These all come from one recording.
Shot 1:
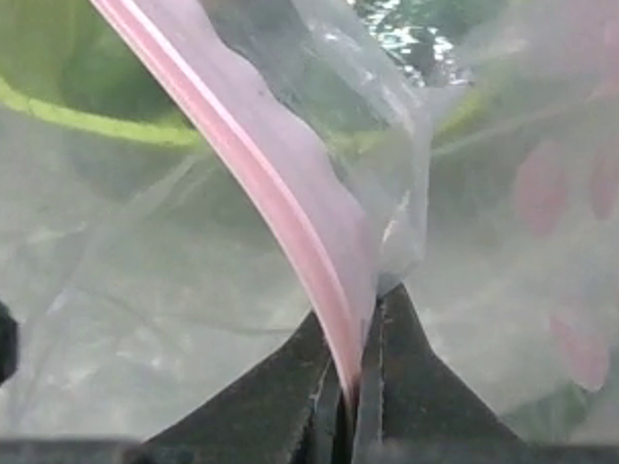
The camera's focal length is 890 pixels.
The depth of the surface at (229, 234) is 46.6 centimeters.
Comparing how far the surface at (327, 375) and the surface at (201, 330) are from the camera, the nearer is the surface at (327, 375).
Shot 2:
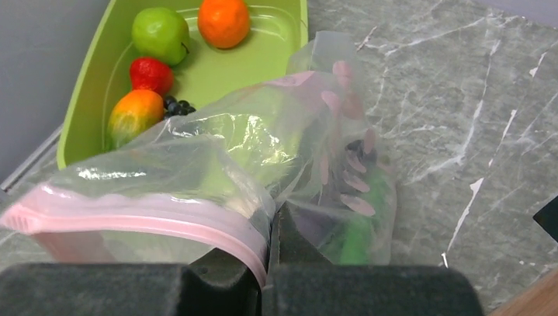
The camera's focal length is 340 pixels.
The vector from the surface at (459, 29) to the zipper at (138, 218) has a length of 53.8 centimeters.
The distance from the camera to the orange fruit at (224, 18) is 48.1 centimeters.
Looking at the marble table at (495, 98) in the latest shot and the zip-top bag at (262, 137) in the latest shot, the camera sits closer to the zip-top bag.
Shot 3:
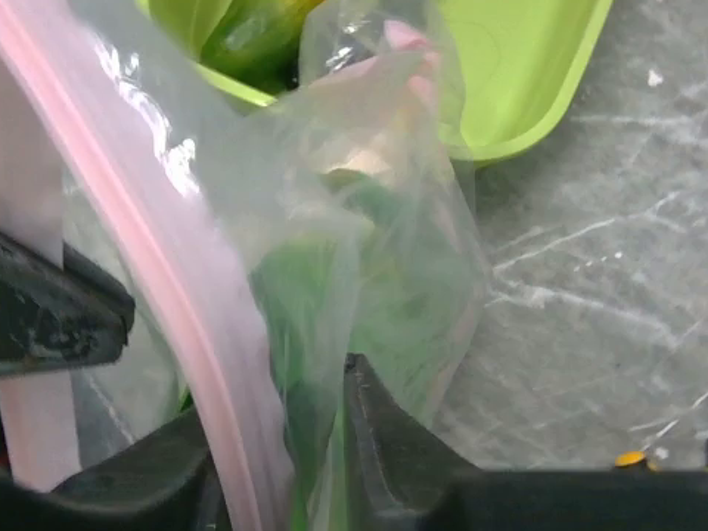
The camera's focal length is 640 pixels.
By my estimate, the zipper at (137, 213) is 8.6 centimeters from the camera.
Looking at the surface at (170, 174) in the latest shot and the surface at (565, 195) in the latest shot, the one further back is the surface at (565, 195) in the latest shot.
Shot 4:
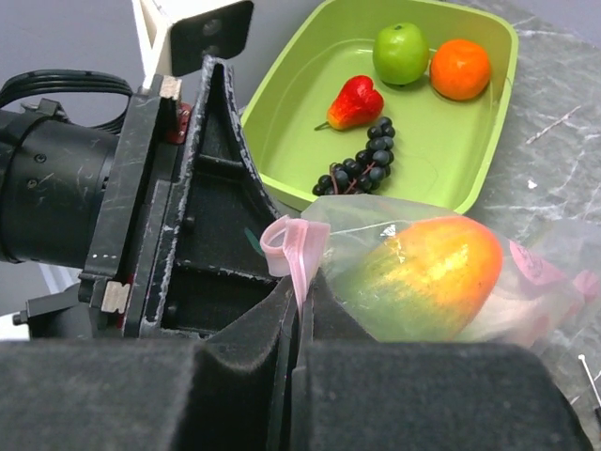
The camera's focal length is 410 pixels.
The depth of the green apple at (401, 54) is 52.7 centimeters.
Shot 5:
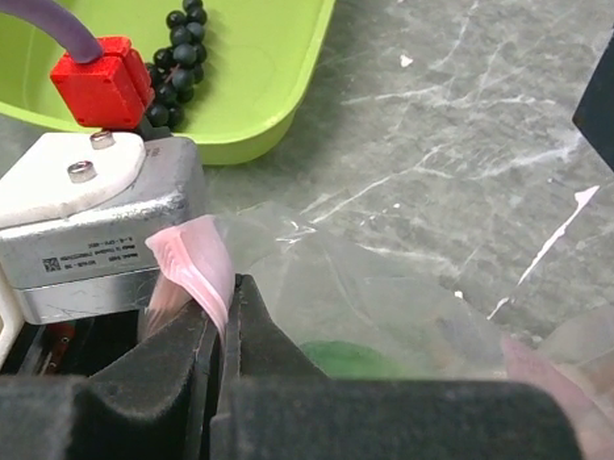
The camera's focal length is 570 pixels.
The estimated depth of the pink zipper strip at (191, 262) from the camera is 11.2 centimeters.
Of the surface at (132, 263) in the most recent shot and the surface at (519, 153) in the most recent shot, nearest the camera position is the surface at (132, 263) in the most recent shot.
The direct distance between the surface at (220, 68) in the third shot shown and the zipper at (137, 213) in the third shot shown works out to 36.6 centimeters.
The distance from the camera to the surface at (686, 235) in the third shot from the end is 43.3 centimeters.
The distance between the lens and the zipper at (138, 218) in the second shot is 9.7 centimeters.
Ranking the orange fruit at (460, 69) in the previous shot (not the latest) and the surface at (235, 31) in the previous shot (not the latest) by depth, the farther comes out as the orange fruit at (460, 69) in the previous shot (not the latest).
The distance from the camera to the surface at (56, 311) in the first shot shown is 47.8 centimeters.
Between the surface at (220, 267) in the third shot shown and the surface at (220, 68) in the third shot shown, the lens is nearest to the surface at (220, 267) in the third shot shown.
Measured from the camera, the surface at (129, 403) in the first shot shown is 44.7 centimeters away.
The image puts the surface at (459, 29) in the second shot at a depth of 48.9 centimeters.
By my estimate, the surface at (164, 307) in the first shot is 46.1 centimeters from the camera.
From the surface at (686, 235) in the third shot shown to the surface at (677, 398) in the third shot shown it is 10.9 centimeters.
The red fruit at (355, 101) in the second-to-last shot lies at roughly 51.6 centimeters from the camera.
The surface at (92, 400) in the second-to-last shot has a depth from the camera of 3.2 centimeters.
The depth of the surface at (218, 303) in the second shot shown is 4.7 centimeters.
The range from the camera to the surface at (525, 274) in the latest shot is 42.1 centimeters.
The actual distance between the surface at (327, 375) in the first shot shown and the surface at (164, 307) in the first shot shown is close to 36.8 centimeters.
